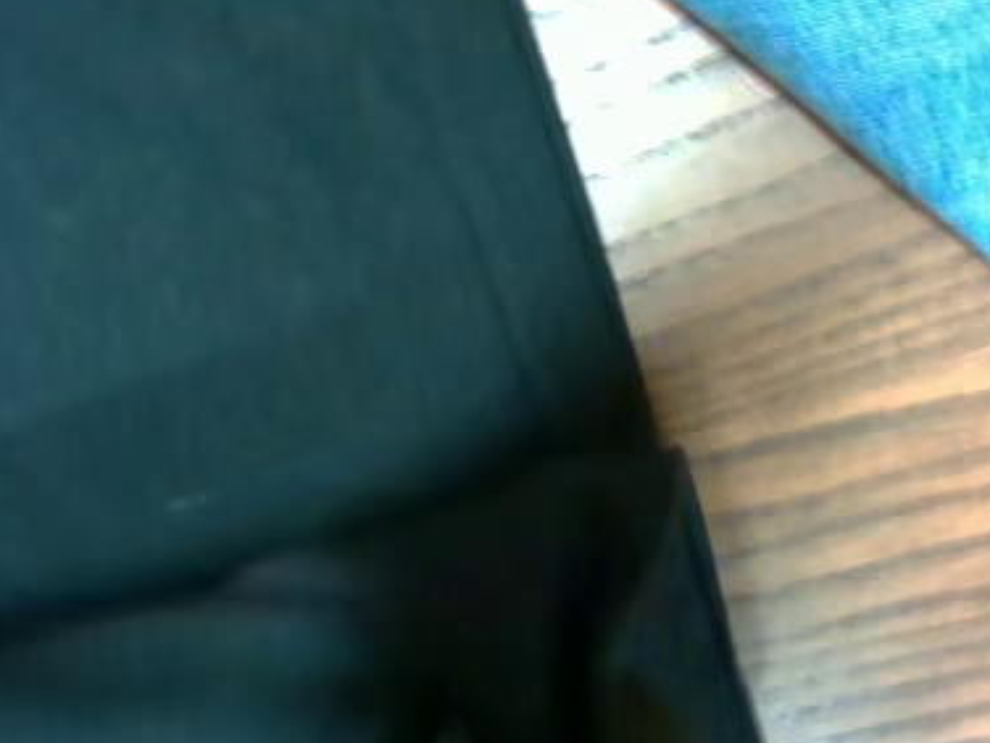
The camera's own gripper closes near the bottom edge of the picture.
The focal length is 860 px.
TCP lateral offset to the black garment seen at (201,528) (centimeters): left: 6.4
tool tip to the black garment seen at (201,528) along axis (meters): 0.065
